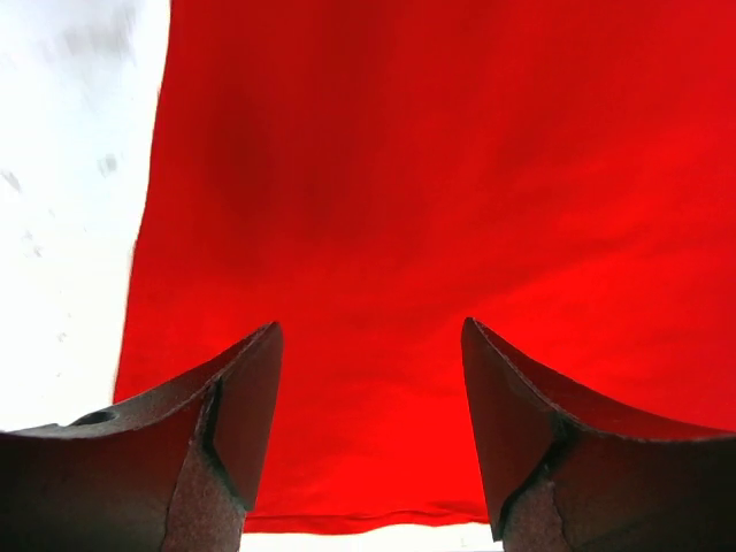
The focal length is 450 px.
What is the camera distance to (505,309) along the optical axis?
210 mm

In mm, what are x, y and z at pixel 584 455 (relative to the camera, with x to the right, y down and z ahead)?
(29, 25, 63)

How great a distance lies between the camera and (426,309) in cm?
20.1

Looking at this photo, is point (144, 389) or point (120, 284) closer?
point (120, 284)

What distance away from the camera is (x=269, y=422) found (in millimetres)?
133

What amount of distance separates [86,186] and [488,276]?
15.7cm

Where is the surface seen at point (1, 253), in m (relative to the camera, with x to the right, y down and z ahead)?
(-0.126, -0.008, 0.151)

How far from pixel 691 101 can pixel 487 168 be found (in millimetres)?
88

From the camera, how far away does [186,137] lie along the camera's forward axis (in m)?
0.146

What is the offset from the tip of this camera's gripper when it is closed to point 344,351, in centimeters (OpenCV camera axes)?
(-1.2, 1.4, 5.3)

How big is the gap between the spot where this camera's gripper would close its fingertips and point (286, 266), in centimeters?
4.8

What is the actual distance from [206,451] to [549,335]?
0.183 metres

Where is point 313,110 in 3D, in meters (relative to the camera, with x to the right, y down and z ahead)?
(-0.020, -0.056, 0.150)

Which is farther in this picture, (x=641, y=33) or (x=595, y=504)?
(x=641, y=33)

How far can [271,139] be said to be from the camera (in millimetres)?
152

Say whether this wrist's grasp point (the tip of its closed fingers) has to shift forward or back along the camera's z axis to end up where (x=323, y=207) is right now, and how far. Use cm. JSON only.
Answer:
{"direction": "forward", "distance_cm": 1.8}

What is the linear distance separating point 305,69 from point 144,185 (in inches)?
2.60

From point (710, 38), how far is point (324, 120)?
0.481 feet

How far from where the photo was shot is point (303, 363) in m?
0.201

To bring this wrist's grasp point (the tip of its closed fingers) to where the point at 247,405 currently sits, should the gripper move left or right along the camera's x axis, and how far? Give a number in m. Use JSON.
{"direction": "left", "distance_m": 0.029}

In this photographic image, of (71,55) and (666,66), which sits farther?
(666,66)

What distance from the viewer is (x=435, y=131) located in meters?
0.162

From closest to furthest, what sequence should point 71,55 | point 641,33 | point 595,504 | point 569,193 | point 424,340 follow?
point 595,504, point 71,55, point 641,33, point 569,193, point 424,340

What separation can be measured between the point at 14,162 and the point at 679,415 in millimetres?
358

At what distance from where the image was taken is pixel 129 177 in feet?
0.485

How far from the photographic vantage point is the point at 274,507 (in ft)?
0.804

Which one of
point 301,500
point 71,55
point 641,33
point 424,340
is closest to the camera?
point 71,55
